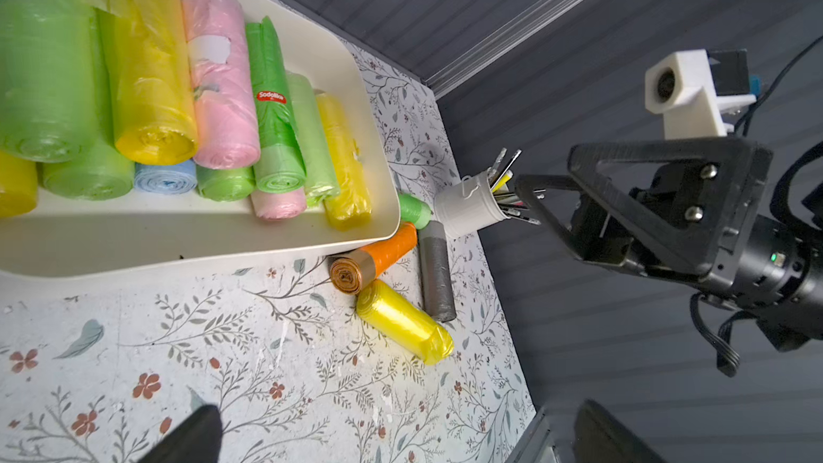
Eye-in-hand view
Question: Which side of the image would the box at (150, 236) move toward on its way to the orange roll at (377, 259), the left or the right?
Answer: right

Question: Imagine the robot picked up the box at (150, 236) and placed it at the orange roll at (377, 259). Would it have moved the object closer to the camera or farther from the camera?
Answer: farther

